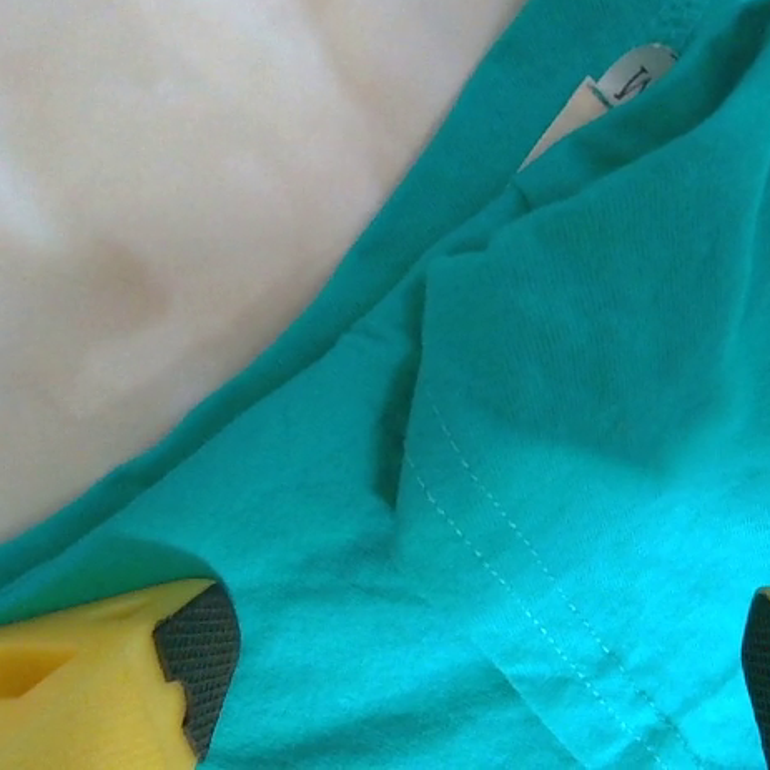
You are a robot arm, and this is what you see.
Q: Find the left/right offset of the teal cloth @ column 601, row 391 relative to the tips of the gripper. [cm] Tell me briefly.
A: Just about 1.8 cm to the right.
Q: How much do I need to move up or down, in my own frame, to center the gripper on the teal cloth @ column 601, row 391, in cm? Tell me briefly.
A: A correction of 2.5 cm up.
Q: if the hand moves 4 cm straight ahead, does it still fall short of the teal cloth @ column 601, row 391
A: No.
